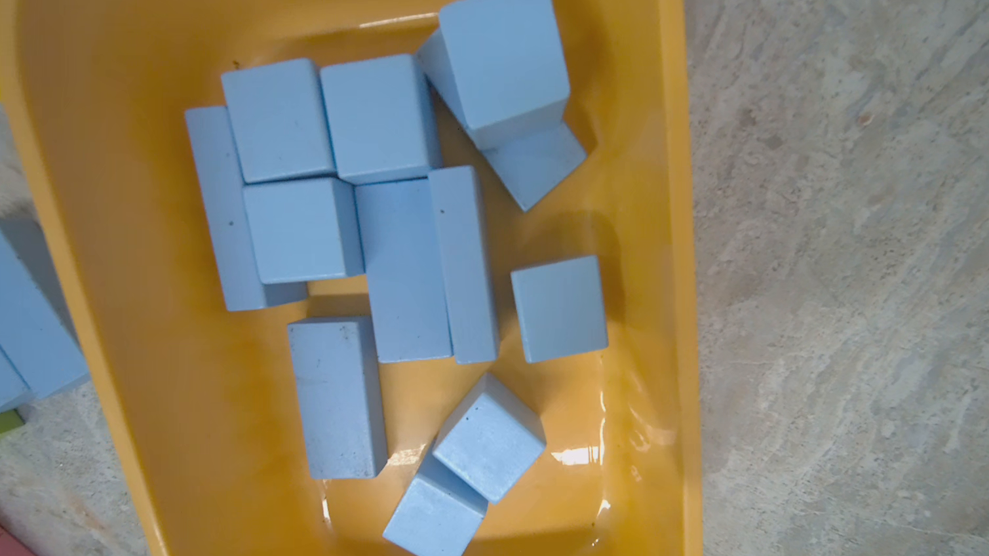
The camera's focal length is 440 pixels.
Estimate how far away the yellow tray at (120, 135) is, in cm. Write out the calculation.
Real size ~ 16.6 cm
Edges: (76, 325), (695, 320)
Size in the image = sqrt((695 - 76)**2 + (325 - 320)**2) = 619 px
Depth = focal length * real size / size in the image = 440 * 16.6 / 619 = 11.8 cm
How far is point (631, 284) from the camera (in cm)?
15.2
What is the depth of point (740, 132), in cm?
16.6
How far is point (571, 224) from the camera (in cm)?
17.1
